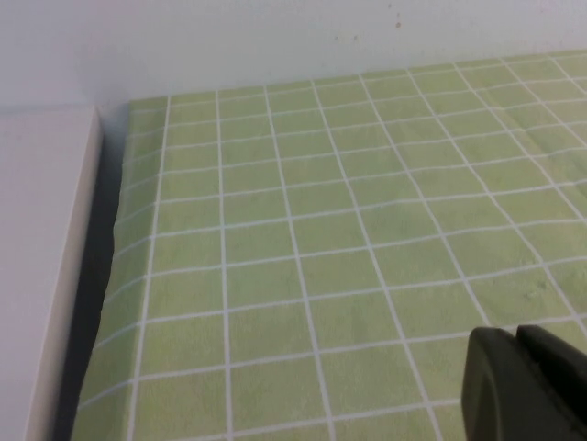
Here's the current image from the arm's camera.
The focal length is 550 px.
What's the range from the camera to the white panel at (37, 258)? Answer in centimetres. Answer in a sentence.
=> Judging by eye, the white panel at (37, 258) is 40.9cm from the camera.
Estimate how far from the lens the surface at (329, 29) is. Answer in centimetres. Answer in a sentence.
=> From the viewpoint of this photo, the surface at (329, 29) is 57.3cm away.
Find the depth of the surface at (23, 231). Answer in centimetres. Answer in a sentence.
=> The scene depth at the surface at (23, 231) is 43.4cm.
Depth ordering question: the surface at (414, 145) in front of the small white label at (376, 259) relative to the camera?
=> I can't see the small white label here.
